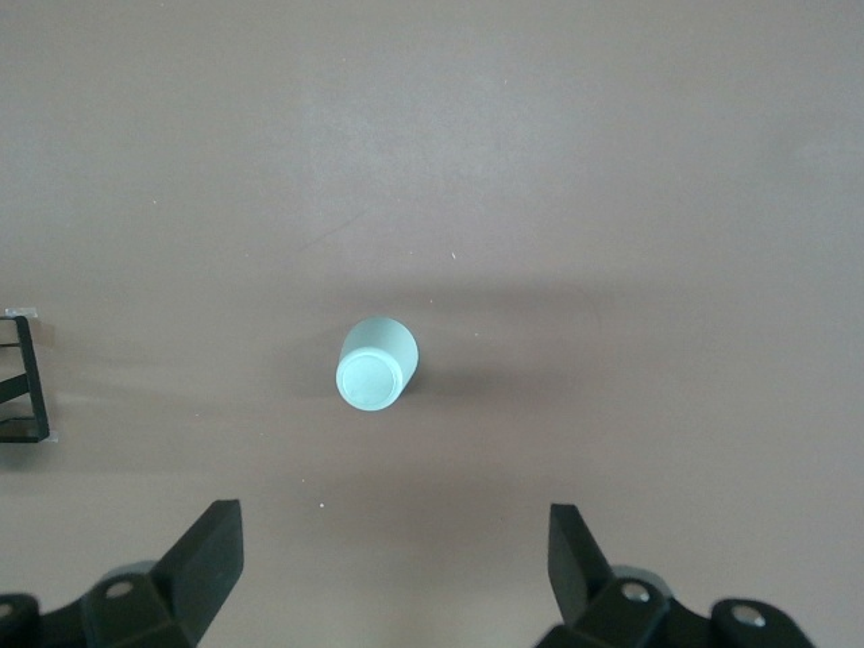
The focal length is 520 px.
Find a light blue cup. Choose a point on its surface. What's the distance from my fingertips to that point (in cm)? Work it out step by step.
Where the fingertips would meet: pixel (400, 516), depth ~ 16.4 cm
Light blue cup: pixel (380, 357), depth ~ 43.2 cm
Forward = object depth - fingertip depth = 43.2 - 16.4 = 26.8 cm
Right of the fingertips ~ -3.5 cm
Down from the fingertips ~ -3.4 cm
Total distance = sqrt(forward**2 + right**2 + down**2) = sqrt(26.8**2 + (-3.5)**2 + (-3.4)**2) = 27.2 cm
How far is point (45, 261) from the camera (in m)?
0.504
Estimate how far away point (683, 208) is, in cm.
48.6
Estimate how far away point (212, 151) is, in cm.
48.0
